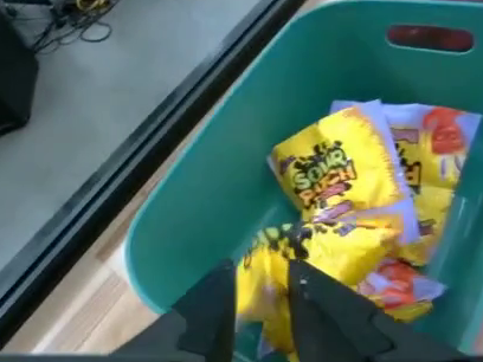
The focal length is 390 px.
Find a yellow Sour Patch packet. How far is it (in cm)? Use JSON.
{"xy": [333, 163], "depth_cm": 20.6}
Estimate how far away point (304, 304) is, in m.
0.081
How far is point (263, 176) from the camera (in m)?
0.245
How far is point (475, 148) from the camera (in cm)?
22.5
